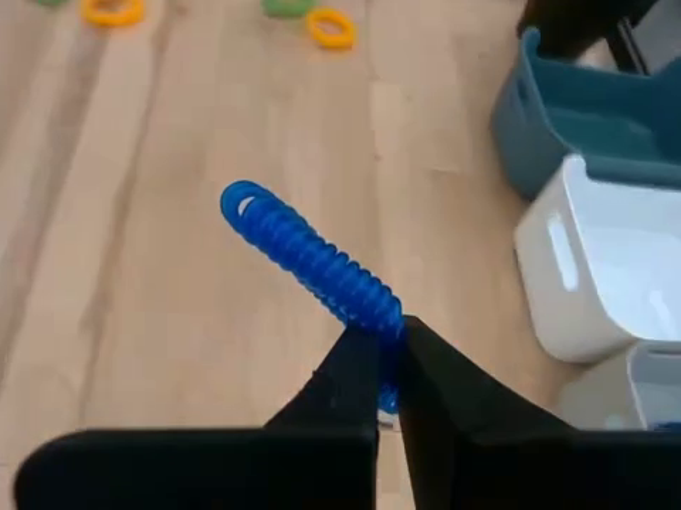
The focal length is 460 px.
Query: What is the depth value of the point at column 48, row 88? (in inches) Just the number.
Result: 14.1
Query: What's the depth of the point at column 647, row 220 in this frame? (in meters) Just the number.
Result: 0.393
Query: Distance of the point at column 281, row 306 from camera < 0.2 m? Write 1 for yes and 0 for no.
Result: 0
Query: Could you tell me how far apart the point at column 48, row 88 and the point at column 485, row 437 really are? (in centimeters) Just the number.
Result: 42.0
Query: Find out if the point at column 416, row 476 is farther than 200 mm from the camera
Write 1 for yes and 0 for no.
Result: 0
